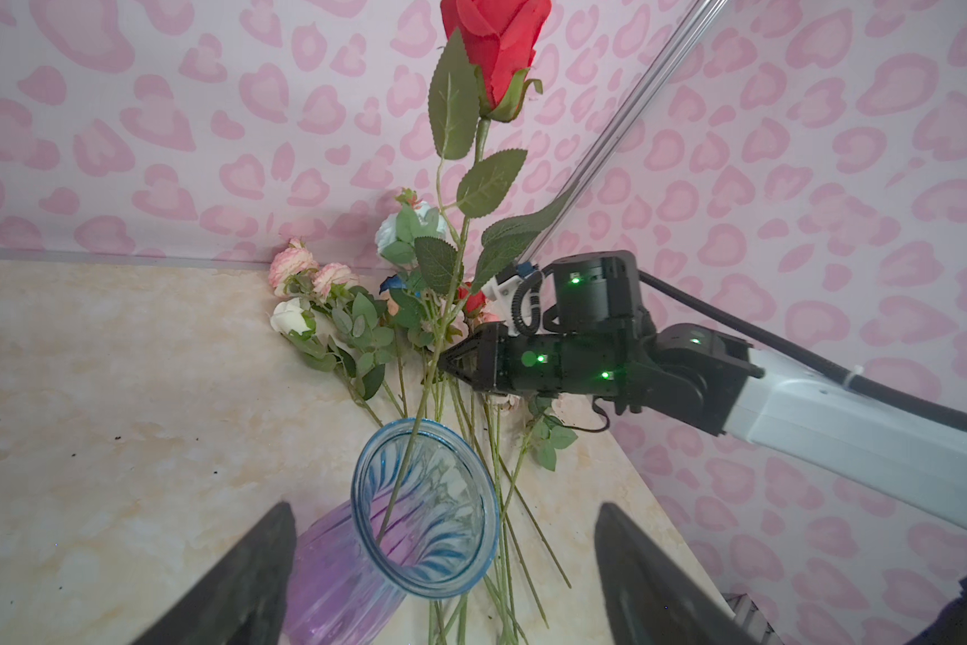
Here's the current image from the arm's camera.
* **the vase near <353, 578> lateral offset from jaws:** 0.06m left.
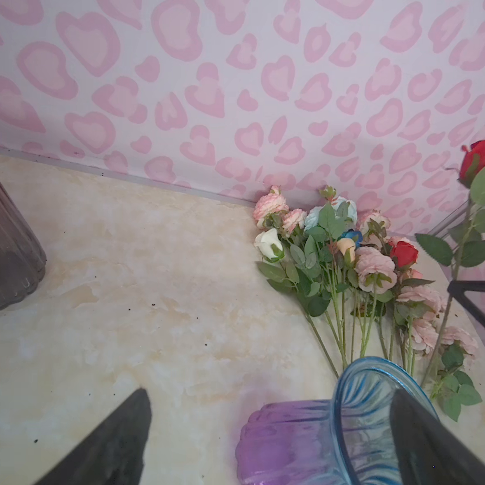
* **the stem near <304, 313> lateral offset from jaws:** 0.07m right.
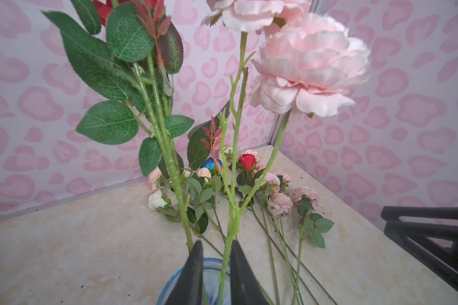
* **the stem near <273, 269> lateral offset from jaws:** 0.14m right.
